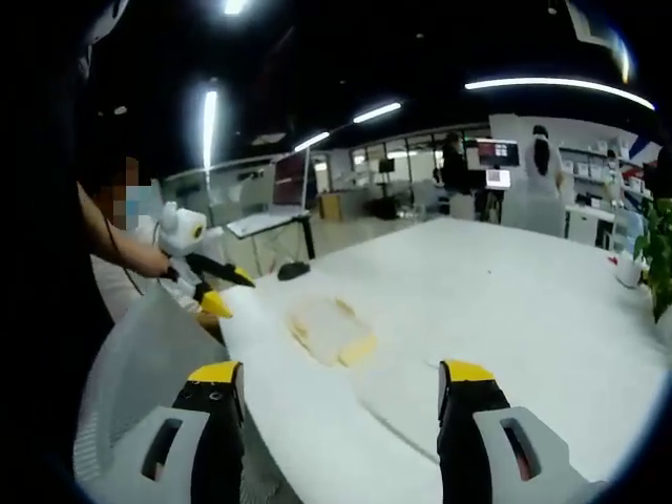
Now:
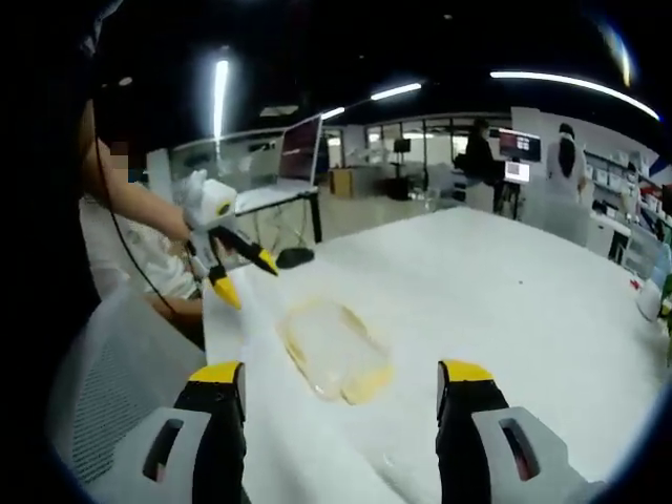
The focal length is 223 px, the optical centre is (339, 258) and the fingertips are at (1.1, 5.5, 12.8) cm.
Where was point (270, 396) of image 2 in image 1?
[282, 381]
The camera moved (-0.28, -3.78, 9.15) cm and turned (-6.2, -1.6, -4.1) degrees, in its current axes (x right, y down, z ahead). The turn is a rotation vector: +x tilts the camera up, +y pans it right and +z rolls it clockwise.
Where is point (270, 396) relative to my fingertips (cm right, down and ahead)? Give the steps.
In image 1: (282, 381)
Lens distortion: too large to triangulate
Estimated depth ≈ 22.2 cm
Right of the camera ≈ -8.4 cm
Down from the camera ≈ 16.6 cm
Offset = (right, down, depth) − fingertips = (-8.4, 16.6, 22.2) − (1.1, 5.5, 12.8) = (-9.5, 11.1, 9.4) cm
Between the fingers? no
